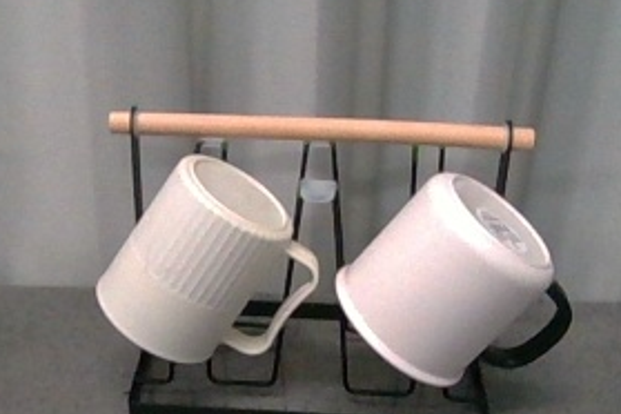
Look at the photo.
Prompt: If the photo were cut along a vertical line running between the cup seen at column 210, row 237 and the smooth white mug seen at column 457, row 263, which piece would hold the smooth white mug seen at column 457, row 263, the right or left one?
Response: right

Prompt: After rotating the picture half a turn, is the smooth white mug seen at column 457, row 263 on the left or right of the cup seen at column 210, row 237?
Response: left

